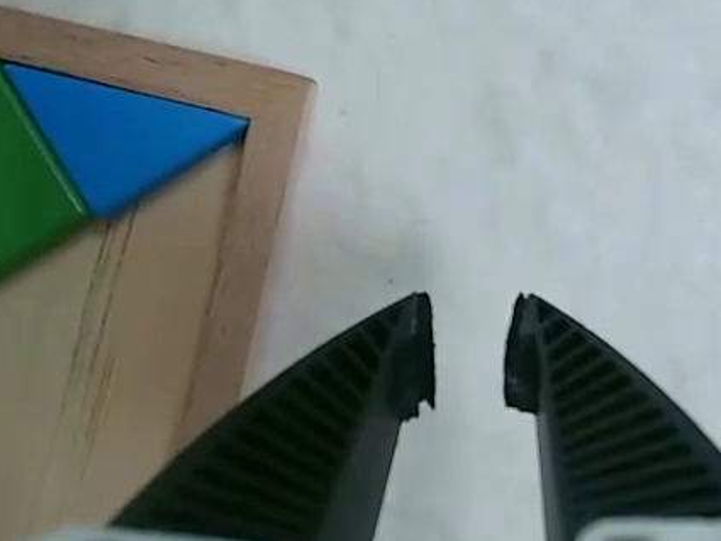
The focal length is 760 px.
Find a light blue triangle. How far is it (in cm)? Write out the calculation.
Position in the image: (119, 133)
Opposite edges: (98, 213), (127, 89)
Span in the image = √((127 − 98)² + (213 − 89)²) = 127 px
Real span ≈ 2.4 cm
Depth = focal length × real span / span in the image = 760 × 2.4 / 127 = 14.4 cm
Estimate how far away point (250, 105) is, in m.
0.146
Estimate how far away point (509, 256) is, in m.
0.151
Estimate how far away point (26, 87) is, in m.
0.141
